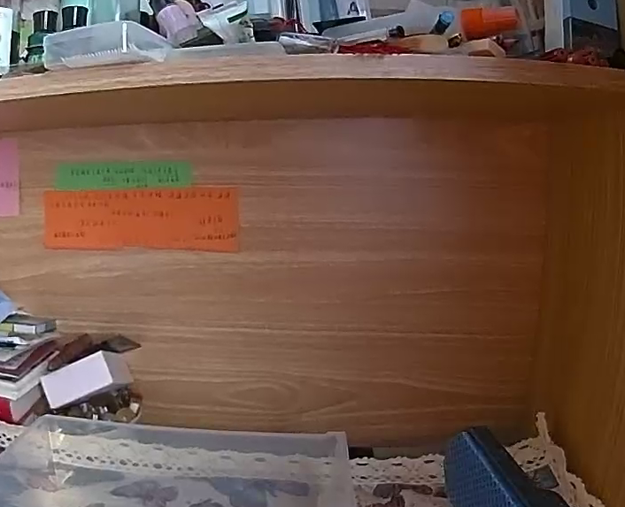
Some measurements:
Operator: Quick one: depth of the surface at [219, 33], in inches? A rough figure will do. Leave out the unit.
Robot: 12
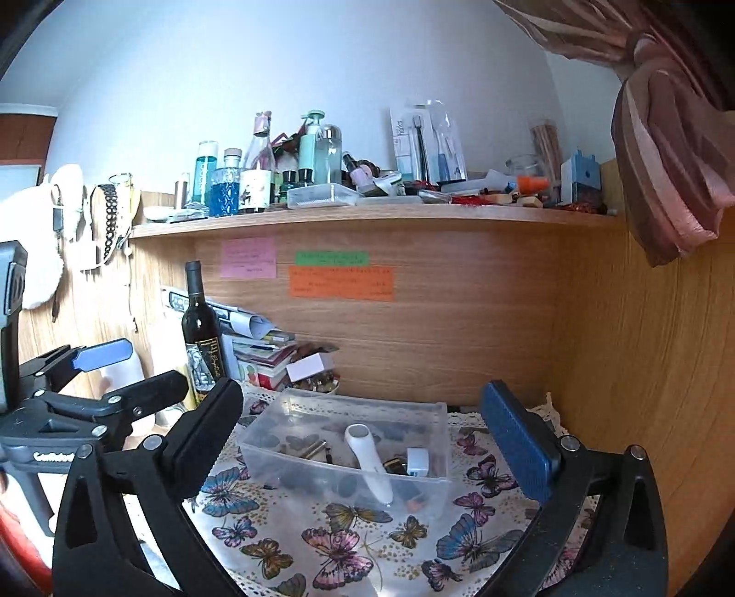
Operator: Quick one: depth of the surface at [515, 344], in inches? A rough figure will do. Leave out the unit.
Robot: 19
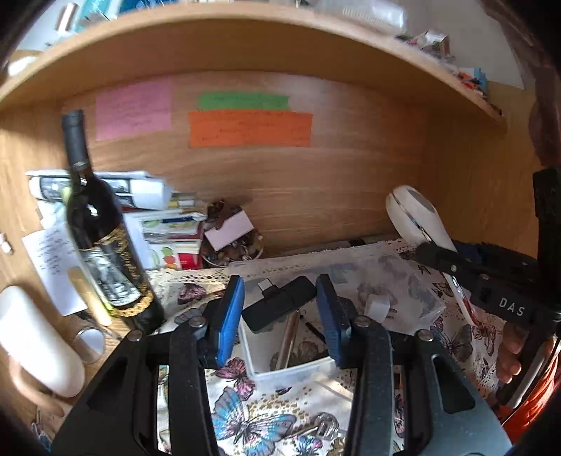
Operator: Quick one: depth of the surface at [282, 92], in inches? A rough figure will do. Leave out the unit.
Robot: 12
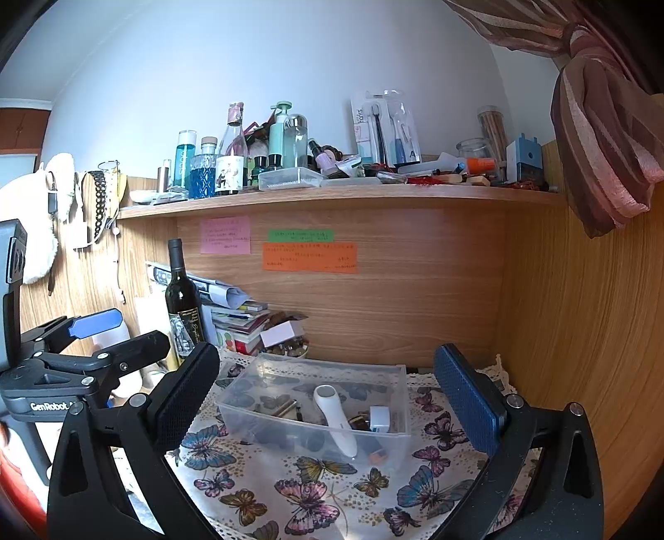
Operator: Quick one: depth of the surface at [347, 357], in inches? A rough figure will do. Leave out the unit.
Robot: 22
